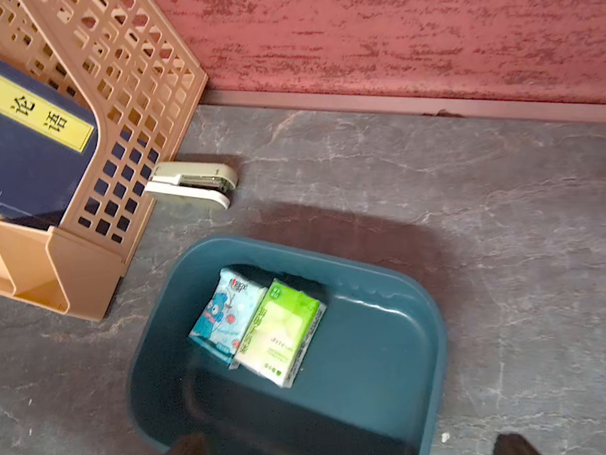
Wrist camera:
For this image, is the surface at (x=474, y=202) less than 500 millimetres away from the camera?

yes

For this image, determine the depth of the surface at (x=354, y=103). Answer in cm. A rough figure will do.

about 46 centimetres

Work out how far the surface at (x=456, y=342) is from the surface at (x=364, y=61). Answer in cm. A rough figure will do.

about 29 centimetres

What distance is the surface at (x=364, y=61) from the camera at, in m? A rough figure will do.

about 0.42 metres

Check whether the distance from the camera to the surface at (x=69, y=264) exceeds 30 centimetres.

yes

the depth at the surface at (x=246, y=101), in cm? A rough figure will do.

about 52 centimetres

